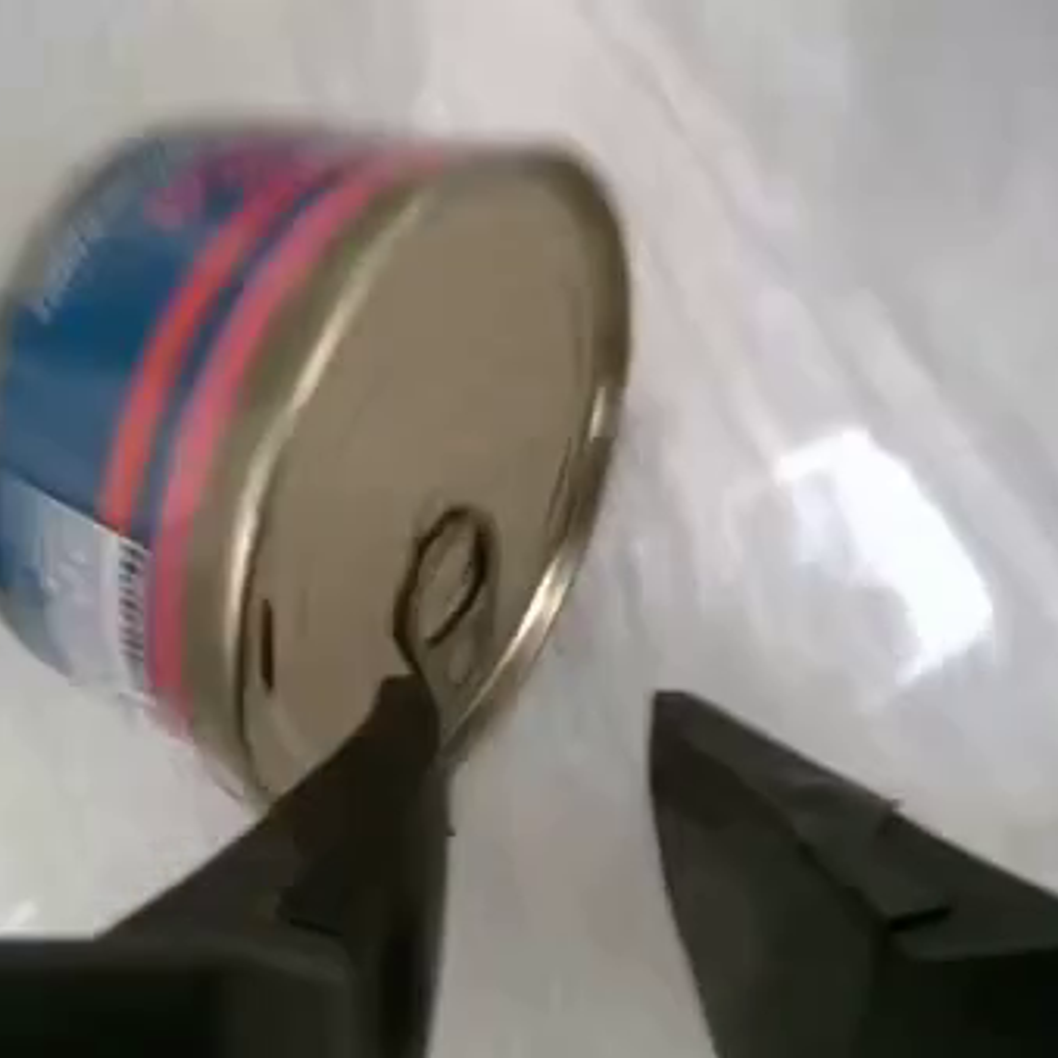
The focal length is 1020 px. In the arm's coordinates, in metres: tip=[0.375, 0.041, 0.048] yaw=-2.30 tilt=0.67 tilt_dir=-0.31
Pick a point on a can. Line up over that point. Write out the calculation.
Can: at (304, 457)
Where the gripper would land: (626, 753)
Offset right in the image ≈ -0.017 m
Offset up in the image ≈ 0.024 m
Image right, in the arm's axes = (cos(yaw), sin(yaw)) = (cos(-2.30), sin(-2.30)) = (-0.666, -0.746)
Image up, in the arm's axes = (-sin(yaw), cos(yaw)) = (0.746, -0.666)
Move = offset right × image right + offset up × image up = -0.017 × (-0.666, -0.746) + 0.024 × (0.746, -0.666) = (0.029, -0.003) m
Goal = tip + move = (0.375, 0.041) + (0.029, -0.003) = (0.404, 0.038) m
Length of the move = √(0.029² + (-0.003)²) = 0.029 m
Lined up before moving (within 0.02 m)? 0.029 ≥ 0.02, so no
